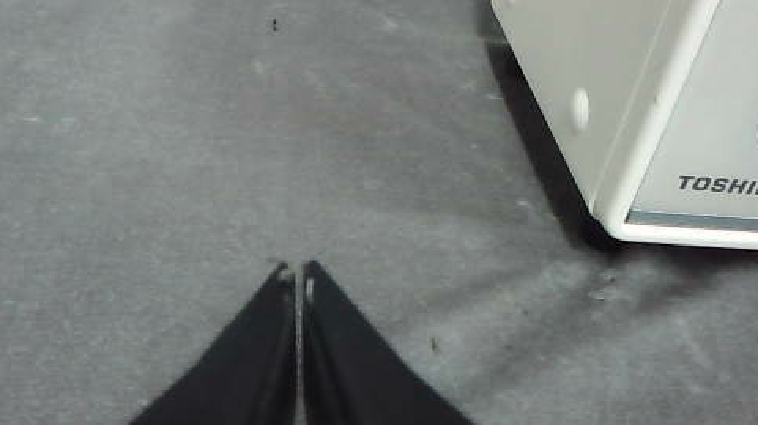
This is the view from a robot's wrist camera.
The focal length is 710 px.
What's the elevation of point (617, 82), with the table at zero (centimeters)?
7.9 cm.
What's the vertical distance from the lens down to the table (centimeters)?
20.6 cm.
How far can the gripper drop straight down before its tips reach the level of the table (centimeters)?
11.4 cm.
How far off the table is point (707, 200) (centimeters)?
4.5 cm.
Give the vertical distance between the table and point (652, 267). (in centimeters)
0.0 cm.
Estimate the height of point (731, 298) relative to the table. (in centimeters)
0.0 cm.
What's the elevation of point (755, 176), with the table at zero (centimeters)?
5.8 cm.
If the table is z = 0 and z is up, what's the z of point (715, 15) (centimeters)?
11.9 cm.
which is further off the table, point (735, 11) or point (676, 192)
Point (735, 11).
